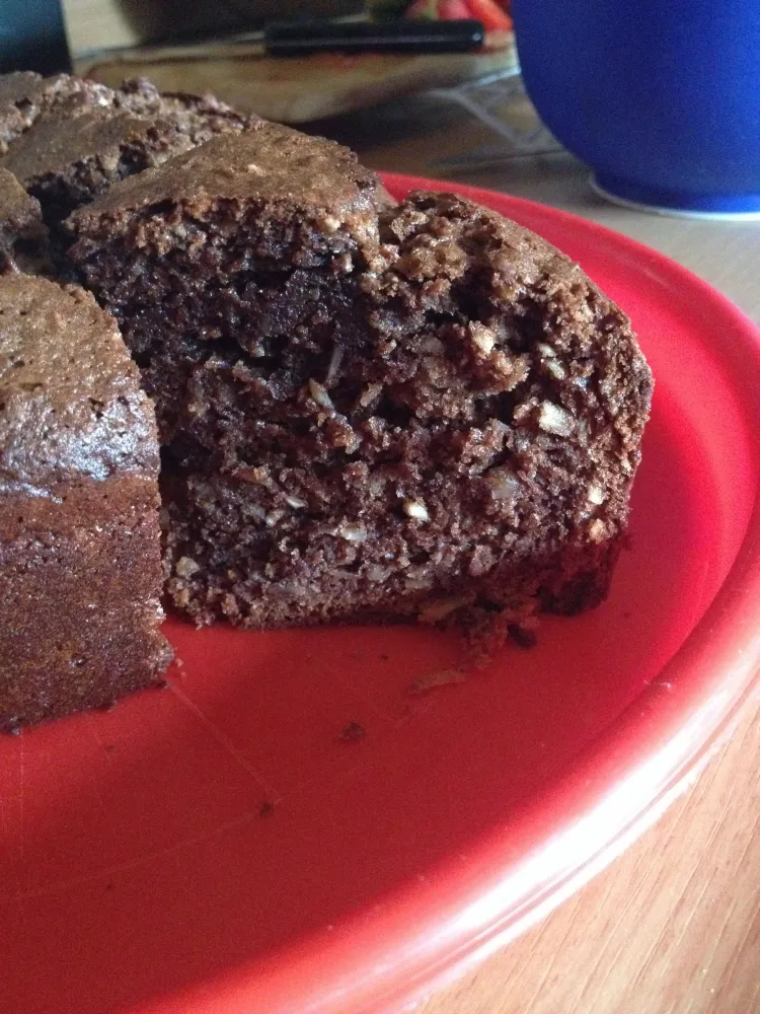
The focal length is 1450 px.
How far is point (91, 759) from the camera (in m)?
0.432
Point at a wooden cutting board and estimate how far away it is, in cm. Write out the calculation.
Location: (297, 77)
Edges: (78, 71), (516, 65)
Apparent span = √((516 − 78)² + (71 − 65)²) = 438 px
Real span ≈ 21.7 cm
Depth = focal length × real span / apparent span = 1450 × 21.7 / 438 = 71.8 cm
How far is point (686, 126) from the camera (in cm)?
60.1
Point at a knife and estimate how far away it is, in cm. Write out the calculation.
Location: (328, 40)
Edges: (119, 55), (483, 33)
Apparent span = √((483 − 119)² + (55 − 33)²) = 365 px
Real span ≈ 18.6 cm
Depth = focal length × real span / apparent span = 1450 × 18.6 / 365 = 73.9 cm
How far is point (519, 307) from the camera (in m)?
0.431
